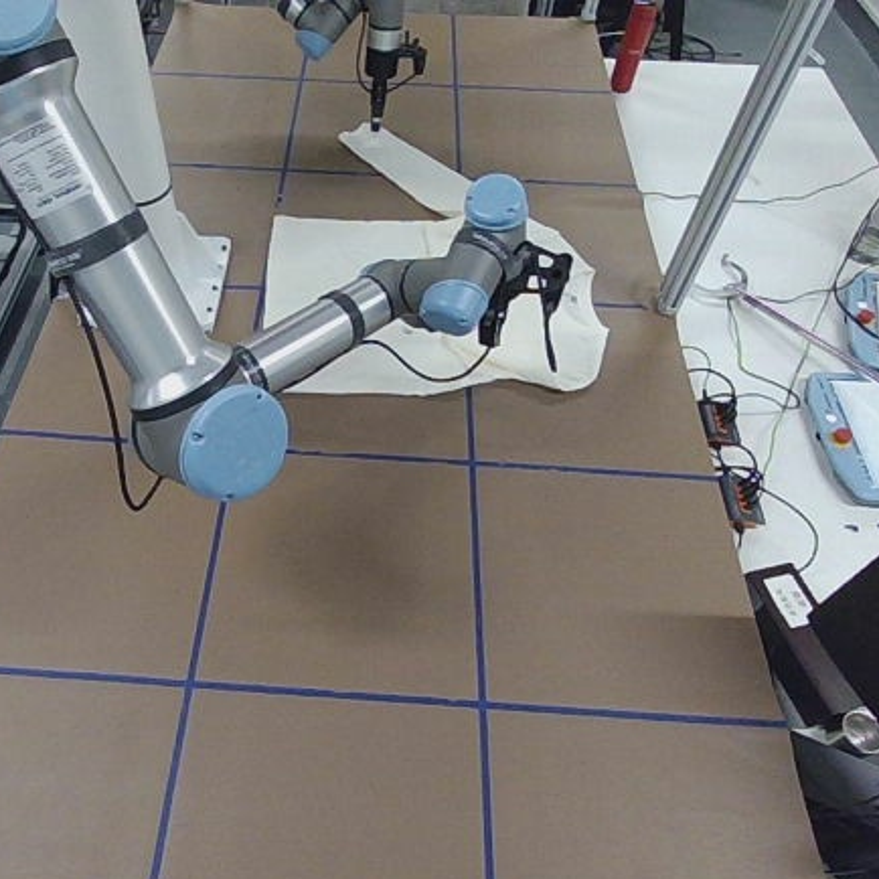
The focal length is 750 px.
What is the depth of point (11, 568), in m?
1.125
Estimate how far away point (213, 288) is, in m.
1.457
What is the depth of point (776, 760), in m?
0.967
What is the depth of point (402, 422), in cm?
129.1
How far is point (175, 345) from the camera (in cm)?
68.6
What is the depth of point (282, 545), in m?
1.147
